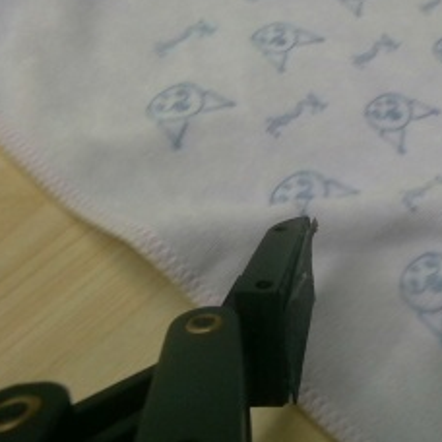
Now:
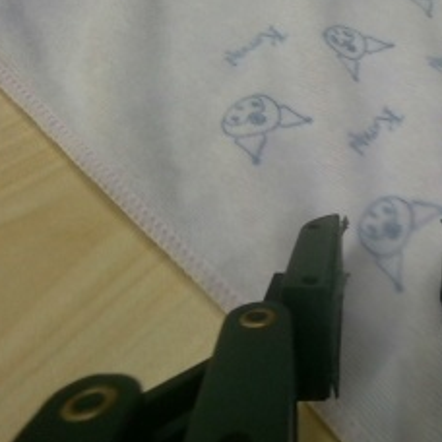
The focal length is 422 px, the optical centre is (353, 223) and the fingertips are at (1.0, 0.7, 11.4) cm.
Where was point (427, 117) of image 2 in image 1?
[349, 102]
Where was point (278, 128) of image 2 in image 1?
[200, 113]
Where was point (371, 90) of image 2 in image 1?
[296, 77]
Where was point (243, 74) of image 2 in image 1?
[170, 64]
